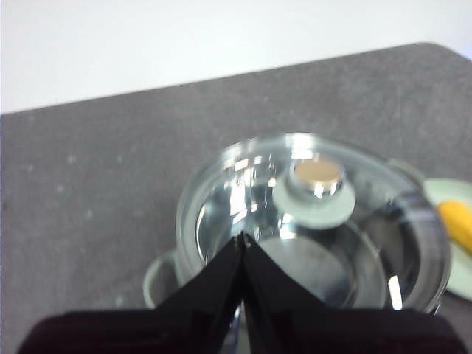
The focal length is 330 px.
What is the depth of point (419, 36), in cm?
98.5
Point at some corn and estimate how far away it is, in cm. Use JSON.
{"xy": [456, 214], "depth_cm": 45.3}
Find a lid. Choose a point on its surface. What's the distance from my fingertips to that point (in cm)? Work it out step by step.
Where the fingertips would meet: at (241, 245), depth ≈ 13.3 cm
Lid: at (367, 259), depth ≈ 39.0 cm
Ahead = object depth − fingertip depth = 39.0 − 13.3 = 25.7 cm
Right of the fingertips ≈ 14.6 cm
Down from the fingertips ≈ 6.9 cm
Distance = √(ahead² + right² + down²) = √(25.7² + 14.6² + 6.9²) = 30.4 cm
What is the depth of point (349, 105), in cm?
72.8
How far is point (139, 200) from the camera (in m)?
0.52
